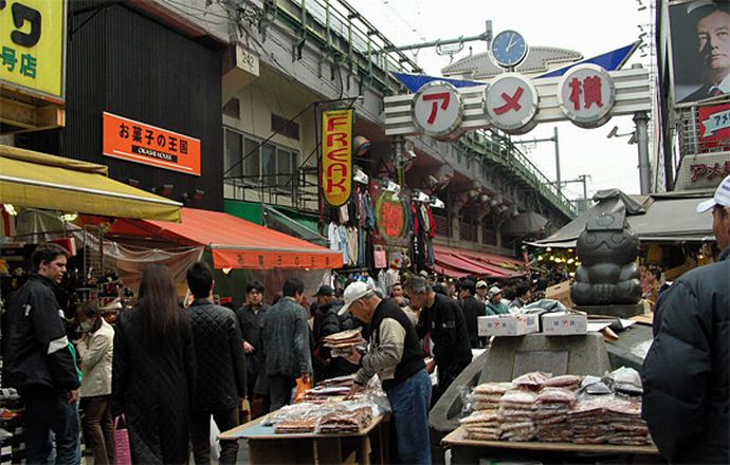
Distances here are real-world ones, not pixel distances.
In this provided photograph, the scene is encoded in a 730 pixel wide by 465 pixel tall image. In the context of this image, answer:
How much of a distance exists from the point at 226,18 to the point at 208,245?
6345mm

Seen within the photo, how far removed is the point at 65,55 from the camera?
9.12 m

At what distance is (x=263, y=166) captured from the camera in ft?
57.0

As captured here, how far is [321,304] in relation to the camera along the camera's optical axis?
9977 millimetres

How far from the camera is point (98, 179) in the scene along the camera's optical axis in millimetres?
8977

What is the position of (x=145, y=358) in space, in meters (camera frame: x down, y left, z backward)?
(0.93, 1.62, -5.02)

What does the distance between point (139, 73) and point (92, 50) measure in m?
1.13

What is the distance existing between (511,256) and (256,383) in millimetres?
39006

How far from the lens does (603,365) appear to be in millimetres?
5508

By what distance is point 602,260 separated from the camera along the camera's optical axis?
870 cm

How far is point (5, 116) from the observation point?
8.79 meters

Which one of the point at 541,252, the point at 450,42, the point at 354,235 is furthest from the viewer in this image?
the point at 450,42

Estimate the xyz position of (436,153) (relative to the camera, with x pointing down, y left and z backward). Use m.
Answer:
(-3.04, -2.76, -26.27)

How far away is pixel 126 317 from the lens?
5086 mm

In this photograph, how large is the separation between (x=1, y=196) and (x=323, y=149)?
9.69m

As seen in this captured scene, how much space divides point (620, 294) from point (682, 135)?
8.88 metres

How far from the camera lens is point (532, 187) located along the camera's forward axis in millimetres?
44281

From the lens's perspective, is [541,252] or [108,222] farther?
[541,252]

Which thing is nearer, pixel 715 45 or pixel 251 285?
pixel 251 285

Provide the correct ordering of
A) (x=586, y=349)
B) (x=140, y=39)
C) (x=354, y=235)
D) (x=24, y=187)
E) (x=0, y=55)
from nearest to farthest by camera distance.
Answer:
(x=586, y=349)
(x=24, y=187)
(x=0, y=55)
(x=140, y=39)
(x=354, y=235)

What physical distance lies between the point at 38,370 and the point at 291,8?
13.4m

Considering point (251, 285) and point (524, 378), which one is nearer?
point (524, 378)

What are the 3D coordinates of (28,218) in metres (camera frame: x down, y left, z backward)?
(-0.19, 4.42, -8.91)
